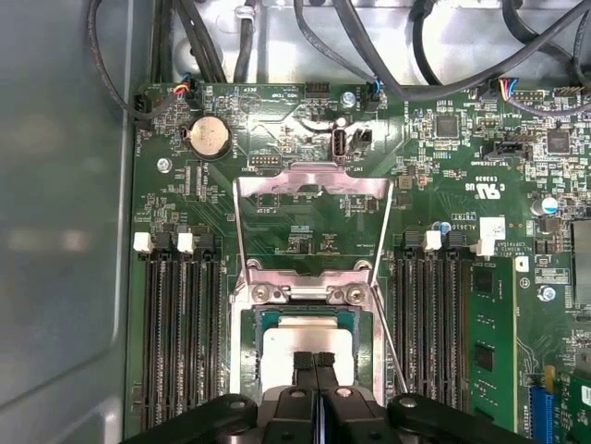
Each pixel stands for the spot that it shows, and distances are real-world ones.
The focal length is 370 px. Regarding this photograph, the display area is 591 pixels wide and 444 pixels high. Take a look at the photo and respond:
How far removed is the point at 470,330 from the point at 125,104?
191mm

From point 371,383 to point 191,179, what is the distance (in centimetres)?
13.6

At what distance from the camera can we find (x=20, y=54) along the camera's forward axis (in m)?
0.113

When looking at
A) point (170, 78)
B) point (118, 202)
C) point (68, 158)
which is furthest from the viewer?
point (170, 78)

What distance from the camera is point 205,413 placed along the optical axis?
0.099m

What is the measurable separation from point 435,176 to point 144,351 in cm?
17.1

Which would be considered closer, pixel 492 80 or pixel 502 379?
pixel 502 379

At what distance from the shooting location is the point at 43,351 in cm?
12.6

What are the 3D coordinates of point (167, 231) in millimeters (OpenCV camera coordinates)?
(-58, 3, 169)

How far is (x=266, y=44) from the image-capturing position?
0.683 ft

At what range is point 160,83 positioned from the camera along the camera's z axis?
0.192 m

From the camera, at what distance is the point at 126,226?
183 mm

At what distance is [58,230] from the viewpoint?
13.3cm

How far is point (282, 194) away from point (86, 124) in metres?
0.090

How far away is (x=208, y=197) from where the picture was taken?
187 mm

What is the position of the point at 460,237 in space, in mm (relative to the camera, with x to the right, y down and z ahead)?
(76, 5, 167)

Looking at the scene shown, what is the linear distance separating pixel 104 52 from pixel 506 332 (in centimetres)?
21.4

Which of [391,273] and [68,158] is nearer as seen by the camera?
[68,158]

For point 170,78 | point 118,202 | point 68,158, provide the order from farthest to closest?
point 170,78 → point 118,202 → point 68,158

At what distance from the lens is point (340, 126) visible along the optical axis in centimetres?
17.8

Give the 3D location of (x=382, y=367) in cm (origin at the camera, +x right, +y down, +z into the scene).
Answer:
(4.4, 7.0, 18.0)

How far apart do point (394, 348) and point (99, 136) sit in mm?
169
